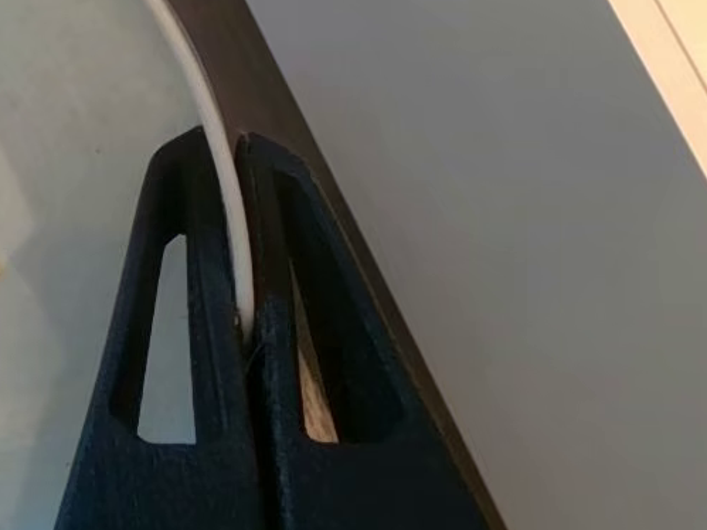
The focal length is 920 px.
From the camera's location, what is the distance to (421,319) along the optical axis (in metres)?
0.614

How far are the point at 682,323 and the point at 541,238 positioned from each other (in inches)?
3.06

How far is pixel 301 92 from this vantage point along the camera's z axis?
62.2 centimetres

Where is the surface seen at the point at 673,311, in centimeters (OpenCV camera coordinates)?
(12.5, 1.7, 40.4)

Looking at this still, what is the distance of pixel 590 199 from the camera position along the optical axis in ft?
1.359

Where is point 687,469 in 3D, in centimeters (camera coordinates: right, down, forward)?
(14.1, 8.8, 44.4)

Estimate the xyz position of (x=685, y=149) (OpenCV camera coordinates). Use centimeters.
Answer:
(11.6, -4.3, 35.8)

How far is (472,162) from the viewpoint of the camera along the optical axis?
1.564ft

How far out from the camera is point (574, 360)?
482 millimetres

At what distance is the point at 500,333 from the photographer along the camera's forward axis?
533mm

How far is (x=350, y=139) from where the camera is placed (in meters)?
0.588

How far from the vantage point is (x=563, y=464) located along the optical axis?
1.768ft

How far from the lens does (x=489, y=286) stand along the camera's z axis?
0.519 m
